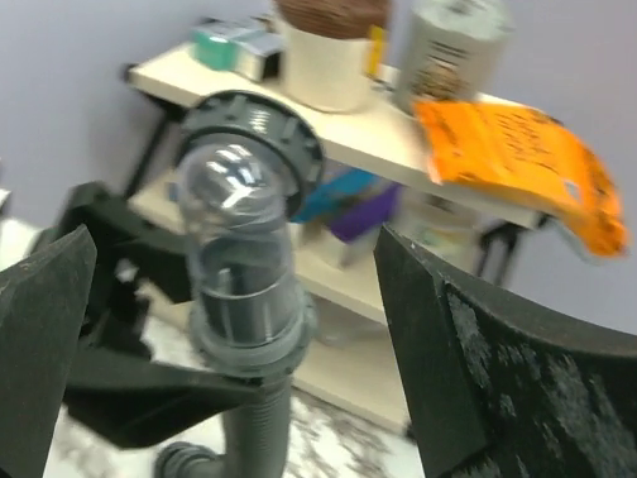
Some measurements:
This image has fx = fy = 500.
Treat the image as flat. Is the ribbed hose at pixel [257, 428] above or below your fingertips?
below
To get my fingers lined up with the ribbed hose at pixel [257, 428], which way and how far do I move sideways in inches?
right by 0.3
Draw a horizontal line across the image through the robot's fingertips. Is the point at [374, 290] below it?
yes
